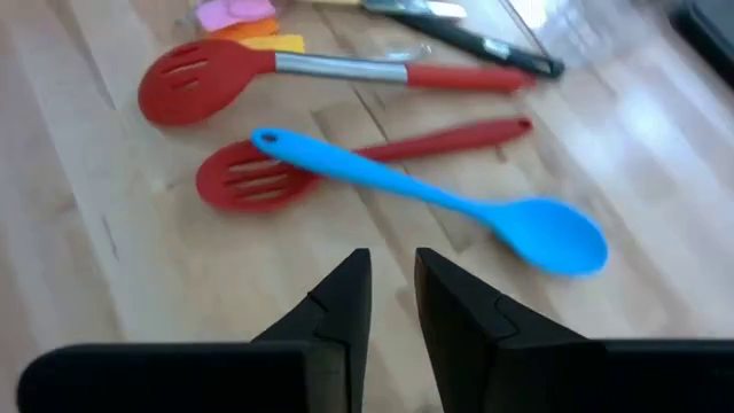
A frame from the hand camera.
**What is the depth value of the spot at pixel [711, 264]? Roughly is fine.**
It's about 31 centimeters away.

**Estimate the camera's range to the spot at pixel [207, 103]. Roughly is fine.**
It's 27 centimeters away.

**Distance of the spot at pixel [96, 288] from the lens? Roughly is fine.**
The camera is 24 centimeters from the spot at pixel [96, 288].

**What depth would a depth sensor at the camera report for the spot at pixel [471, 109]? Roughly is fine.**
Somewhere near 33 centimeters.

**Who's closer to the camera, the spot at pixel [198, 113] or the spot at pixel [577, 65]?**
Looks like the spot at pixel [198, 113].

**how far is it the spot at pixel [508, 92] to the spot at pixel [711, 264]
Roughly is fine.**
About 22 centimeters apart.

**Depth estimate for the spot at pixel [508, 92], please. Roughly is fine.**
About 34 centimeters from the camera.

